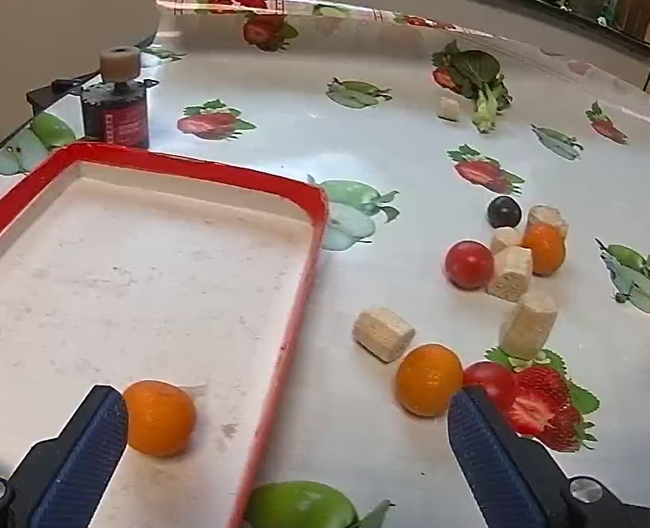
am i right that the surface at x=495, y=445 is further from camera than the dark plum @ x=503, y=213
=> No
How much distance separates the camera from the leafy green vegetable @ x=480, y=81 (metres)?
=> Roughly 0.581 metres.
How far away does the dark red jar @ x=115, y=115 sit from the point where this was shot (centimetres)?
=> Around 34.7 centimetres.
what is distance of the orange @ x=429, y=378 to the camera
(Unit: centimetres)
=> 22.0 centimetres.
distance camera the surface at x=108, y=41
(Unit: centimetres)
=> Roughly 131.3 centimetres from the viewpoint.
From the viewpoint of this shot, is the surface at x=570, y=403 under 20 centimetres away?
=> No
